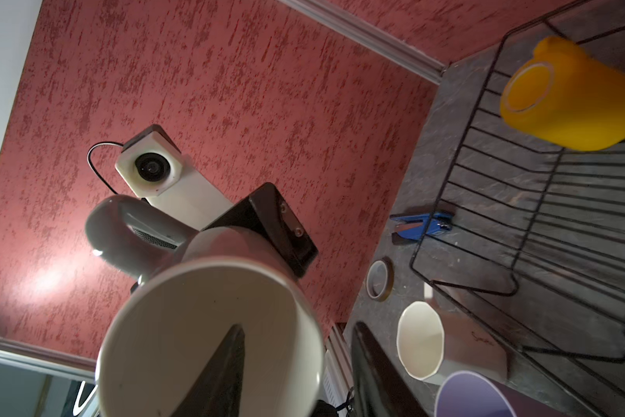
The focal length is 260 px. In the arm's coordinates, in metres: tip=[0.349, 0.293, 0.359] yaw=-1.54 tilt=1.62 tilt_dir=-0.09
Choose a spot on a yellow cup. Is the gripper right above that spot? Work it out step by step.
Yellow cup: pixel (569, 100)
Where the gripper would land: right of the picture
Gap right in the picture ≈ 0.173 m, ignoring height (the point only appears left of the landing spot because of the viewpoint)
Gap up in the picture ≈ 0.198 m
Picture right, in the arm's axes = (cos(yaw), sin(yaw)) = (cos(-1.54), sin(-1.54)) = (0.031, -1.000)
Picture up, in the arm's axes = (-sin(yaw), cos(yaw)) = (1.000, 0.031)
Move = gap right × picture right + gap up × picture up = 0.173 × (0.031, -1.000) + 0.198 × (1.000, 0.031) = (0.203, -0.167) m
New position = tip + move = (0.349, 0.293) + (0.203, -0.167) = (0.552, 0.126) m
Distance to move = √(0.203² + (-0.167)²) = 0.263 m
Lined up (within 0.02 m)? 0.263 ≥ 0.02, so no
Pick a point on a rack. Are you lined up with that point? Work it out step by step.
Rack: pixel (562, 225)
Where the gripper would land: right of the picture
Gap right in the picture ≈ 0.068 m, ignoring height (the point only appears left of the landing spot because of the viewpoint)
Gap up in the picture ≈ 0.212 m
Picture right, in the arm's axes = (cos(yaw), sin(yaw)) = (cos(-1.54), sin(-1.54)) = (0.031, -1.000)
Picture up, in the arm's axes = (-sin(yaw), cos(yaw)) = (1.000, 0.031)
Move = gap right × picture right + gap up × picture up = 0.068 × (0.031, -1.000) + 0.212 × (1.000, 0.031) = (0.214, -0.061) m
New position = tip + move = (0.349, 0.293) + (0.214, -0.061) = (0.563, 0.232) m
Distance to move = √(0.214² + (-0.061)²) = 0.223 m
Lined up (within 0.02 m)? 0.223 ≥ 0.02, so no
